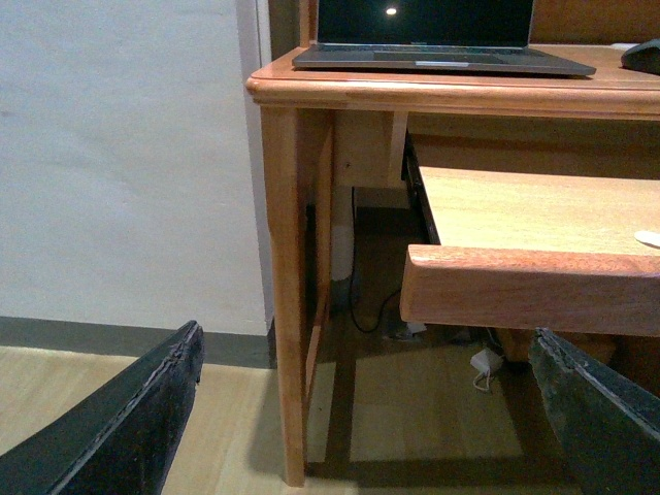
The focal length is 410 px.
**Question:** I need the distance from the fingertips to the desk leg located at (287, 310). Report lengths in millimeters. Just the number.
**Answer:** 448

